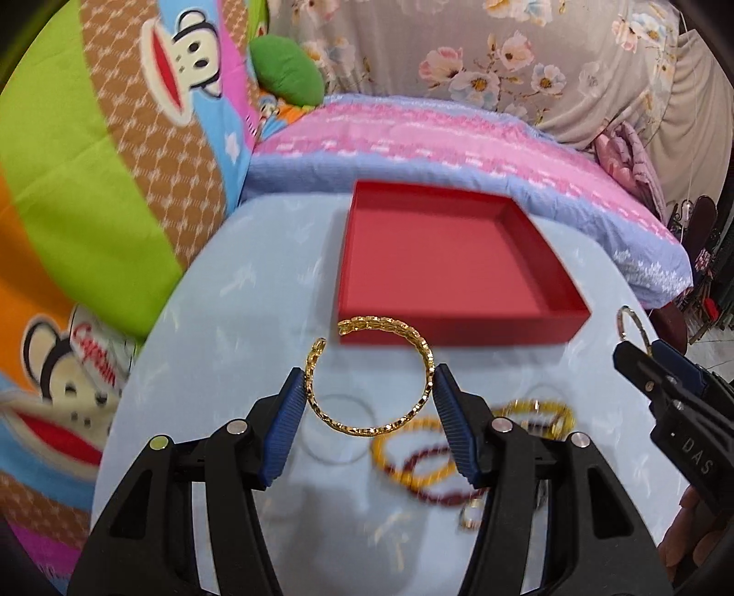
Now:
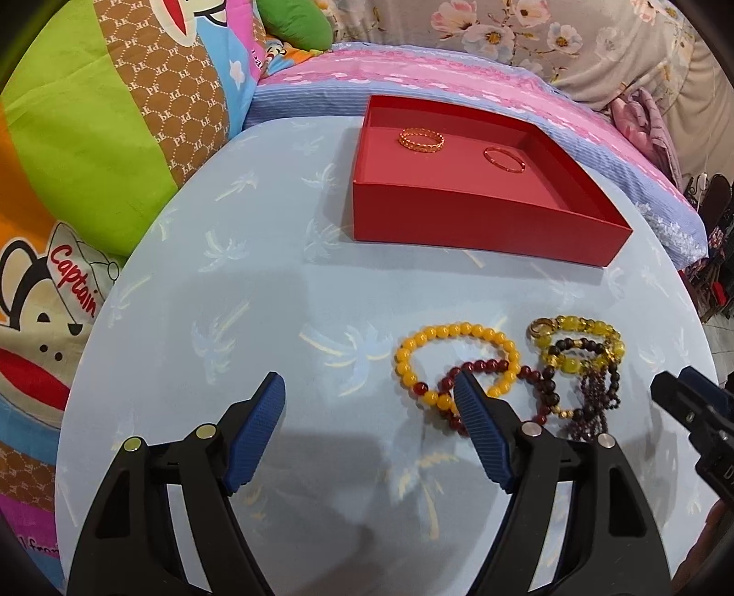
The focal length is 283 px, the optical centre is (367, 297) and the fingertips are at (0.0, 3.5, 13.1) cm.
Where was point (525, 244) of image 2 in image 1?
[489, 338]
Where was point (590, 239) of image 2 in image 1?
[550, 326]
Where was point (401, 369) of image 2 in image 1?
[375, 455]
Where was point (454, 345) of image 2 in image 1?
[418, 434]
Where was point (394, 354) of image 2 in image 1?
[369, 444]
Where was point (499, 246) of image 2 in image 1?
[466, 342]
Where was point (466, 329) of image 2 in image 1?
[428, 422]
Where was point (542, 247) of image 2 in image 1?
[502, 340]
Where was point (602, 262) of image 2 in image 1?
[564, 339]
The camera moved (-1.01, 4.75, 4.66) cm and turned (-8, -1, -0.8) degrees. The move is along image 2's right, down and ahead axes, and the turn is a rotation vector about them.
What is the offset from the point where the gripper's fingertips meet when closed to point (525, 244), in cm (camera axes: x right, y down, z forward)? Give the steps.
In image 1: (489, 338)
Lens distortion: too large to triangulate
Depth ~ 18.8 cm
Right of the camera ~ 12.0 cm
Down from the camera ~ -4.1 cm
From the fingertips = (right, down, depth) - fingertips = (12.0, -4.1, 18.8) - (0.0, 3.5, 13.1) = (12.0, -7.6, 5.7) cm
Between the fingers? no
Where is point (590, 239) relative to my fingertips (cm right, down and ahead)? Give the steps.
In image 1: (550, 326)
Lens distortion: too large to triangulate
Depth ~ 17.2 cm
Right of the camera ~ 18.1 cm
Down from the camera ~ -4.8 cm
From the fingertips = (right, down, depth) - fingertips = (18.1, -4.8, 17.2) - (0.0, 3.5, 13.1) = (18.1, -8.3, 4.1) cm
Between the fingers? no
